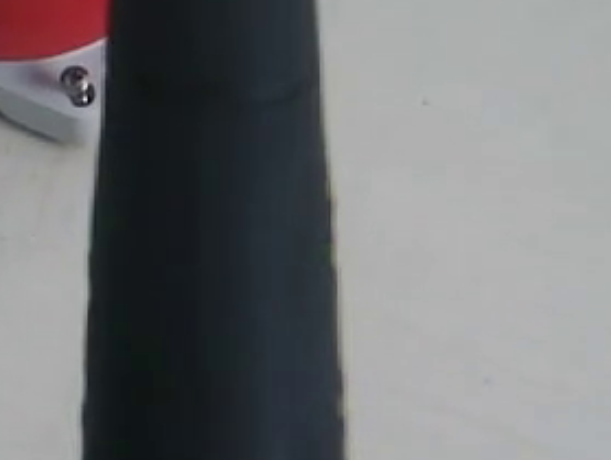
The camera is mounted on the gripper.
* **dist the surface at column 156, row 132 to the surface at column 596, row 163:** 0.256 metres
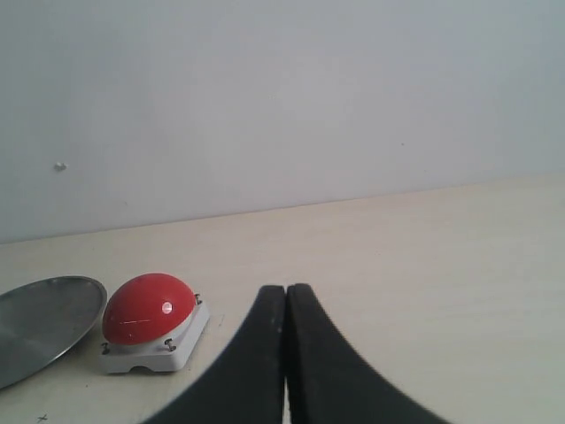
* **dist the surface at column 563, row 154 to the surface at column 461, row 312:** 0.369 metres
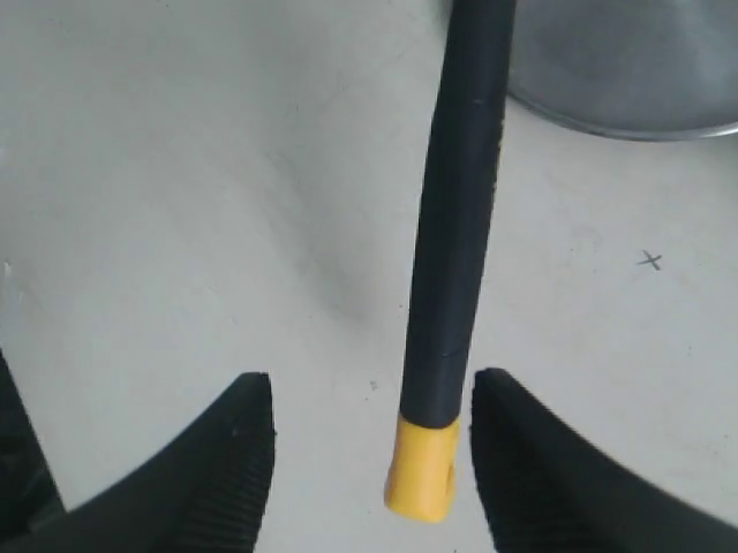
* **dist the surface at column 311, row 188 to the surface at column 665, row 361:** 0.194 metres
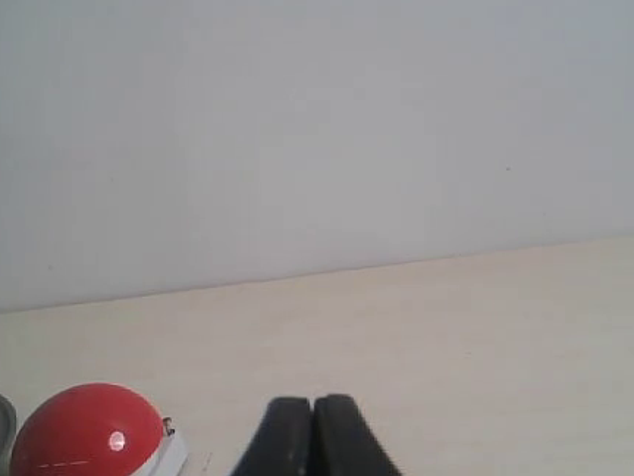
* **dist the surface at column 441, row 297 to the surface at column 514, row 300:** 0.061 metres
